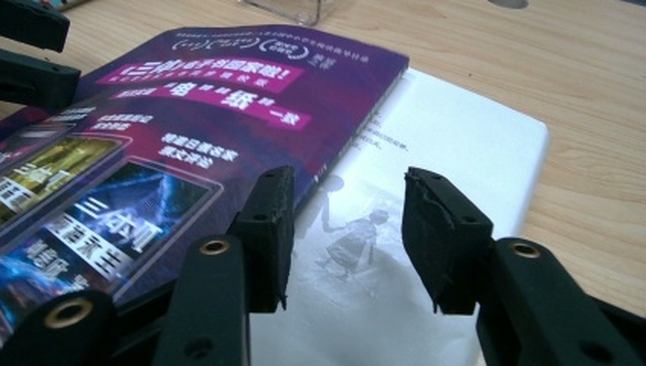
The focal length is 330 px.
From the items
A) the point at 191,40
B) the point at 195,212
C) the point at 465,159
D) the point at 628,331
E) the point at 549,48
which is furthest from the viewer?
the point at 549,48

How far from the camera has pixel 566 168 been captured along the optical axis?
0.672 feet

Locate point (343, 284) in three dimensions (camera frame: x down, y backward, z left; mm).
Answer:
(33, -109, -7)

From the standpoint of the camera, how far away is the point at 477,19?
0.324 meters

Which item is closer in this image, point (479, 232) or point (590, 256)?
point (479, 232)

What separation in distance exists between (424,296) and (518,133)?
10.3 cm

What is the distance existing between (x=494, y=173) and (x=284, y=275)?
111 mm

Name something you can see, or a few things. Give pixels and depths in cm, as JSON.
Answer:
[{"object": "purple booklet", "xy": [191, 115], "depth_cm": 13.9}, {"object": "white book", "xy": [457, 144], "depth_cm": 15.4}]

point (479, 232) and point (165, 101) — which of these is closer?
point (479, 232)

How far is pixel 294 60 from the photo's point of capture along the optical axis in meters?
0.179

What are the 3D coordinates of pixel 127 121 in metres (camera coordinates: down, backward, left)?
(-0.026, -0.141, 0.084)

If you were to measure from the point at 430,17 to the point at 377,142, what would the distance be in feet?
0.766

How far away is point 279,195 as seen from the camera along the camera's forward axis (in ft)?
0.275

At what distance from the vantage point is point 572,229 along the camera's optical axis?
177 millimetres

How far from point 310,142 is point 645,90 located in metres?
0.303

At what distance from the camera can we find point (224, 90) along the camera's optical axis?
0.516 feet

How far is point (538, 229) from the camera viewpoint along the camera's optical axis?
0.175 m

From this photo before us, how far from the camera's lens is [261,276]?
0.242 feet
